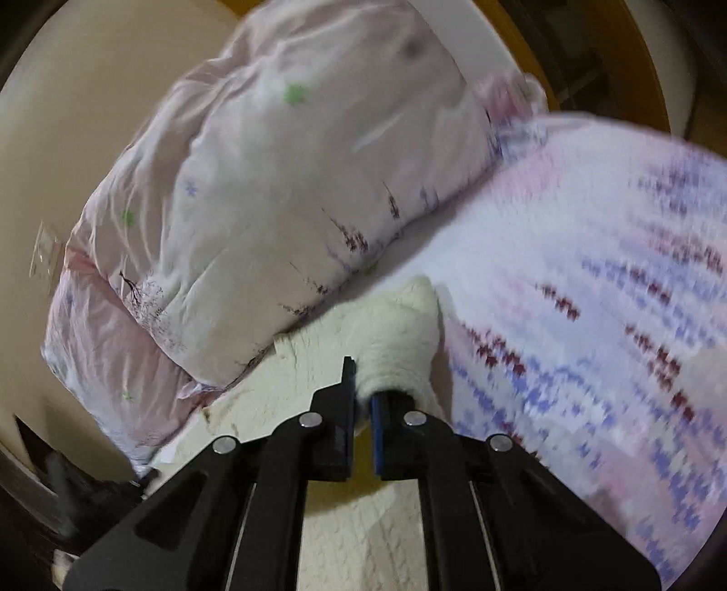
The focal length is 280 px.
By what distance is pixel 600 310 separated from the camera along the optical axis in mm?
123

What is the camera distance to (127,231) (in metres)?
0.245

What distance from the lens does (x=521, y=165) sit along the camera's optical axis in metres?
0.263

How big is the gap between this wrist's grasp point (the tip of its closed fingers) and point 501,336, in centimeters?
9.7

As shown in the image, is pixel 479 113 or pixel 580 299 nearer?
pixel 580 299

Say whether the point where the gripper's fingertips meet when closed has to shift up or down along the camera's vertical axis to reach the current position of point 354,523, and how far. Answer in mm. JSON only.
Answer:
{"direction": "down", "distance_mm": 103}

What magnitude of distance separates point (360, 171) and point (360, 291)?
0.433 feet

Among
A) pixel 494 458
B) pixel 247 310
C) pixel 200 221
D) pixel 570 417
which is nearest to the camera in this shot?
pixel 494 458

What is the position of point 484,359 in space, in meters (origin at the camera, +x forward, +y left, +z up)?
(0.163, -0.078, -0.040)

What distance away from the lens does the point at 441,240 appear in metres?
0.273

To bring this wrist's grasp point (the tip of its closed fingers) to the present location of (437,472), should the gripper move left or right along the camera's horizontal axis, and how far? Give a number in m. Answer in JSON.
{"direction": "right", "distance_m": 0.017}

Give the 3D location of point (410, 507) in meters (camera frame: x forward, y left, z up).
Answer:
(0.121, -0.027, -0.116)

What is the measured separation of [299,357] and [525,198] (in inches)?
11.14

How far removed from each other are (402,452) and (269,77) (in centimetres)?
29.5

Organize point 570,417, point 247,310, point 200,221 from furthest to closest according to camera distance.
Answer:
point 247,310 → point 200,221 → point 570,417

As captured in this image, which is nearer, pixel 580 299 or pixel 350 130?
pixel 580 299

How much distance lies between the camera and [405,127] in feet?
0.735

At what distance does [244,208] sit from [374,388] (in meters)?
0.209

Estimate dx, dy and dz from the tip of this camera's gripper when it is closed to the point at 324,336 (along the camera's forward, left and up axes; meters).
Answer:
(0.150, 0.040, -0.003)

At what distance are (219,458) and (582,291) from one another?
8.01 inches

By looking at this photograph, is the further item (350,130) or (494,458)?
(350,130)

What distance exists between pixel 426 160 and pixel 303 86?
0.460 ft

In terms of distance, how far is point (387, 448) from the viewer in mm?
70

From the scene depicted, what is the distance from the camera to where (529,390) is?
0.130 metres

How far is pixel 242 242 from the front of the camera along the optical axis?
0.246m

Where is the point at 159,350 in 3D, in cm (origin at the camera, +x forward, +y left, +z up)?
(37.9, 34.8, -9.1)

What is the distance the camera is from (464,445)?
0.069 metres
